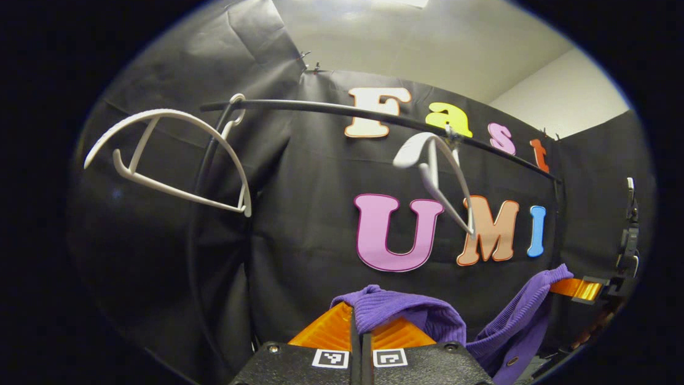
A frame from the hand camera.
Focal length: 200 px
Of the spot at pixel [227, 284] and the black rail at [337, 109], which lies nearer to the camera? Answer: black rail at [337, 109]
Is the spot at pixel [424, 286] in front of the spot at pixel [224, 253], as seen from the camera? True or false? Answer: False.
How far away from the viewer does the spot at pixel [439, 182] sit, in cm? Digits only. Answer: 60.1
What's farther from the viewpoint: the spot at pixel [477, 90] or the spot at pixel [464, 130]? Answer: spot at pixel [477, 90]
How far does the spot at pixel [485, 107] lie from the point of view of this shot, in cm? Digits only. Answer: 77.1
